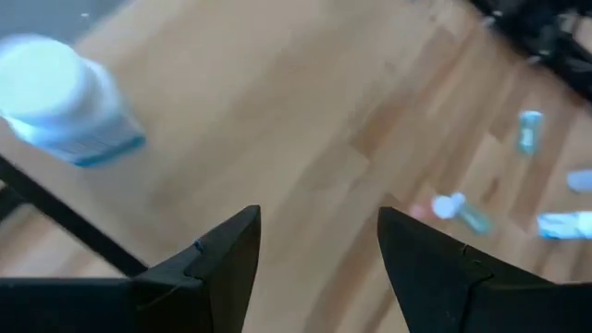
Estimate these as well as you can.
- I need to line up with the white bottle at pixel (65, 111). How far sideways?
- 11.6 centimeters left
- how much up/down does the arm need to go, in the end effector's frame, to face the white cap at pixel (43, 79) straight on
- 4.8 centimeters up
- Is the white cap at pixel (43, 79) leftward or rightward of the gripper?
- left
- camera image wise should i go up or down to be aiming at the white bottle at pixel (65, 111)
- up
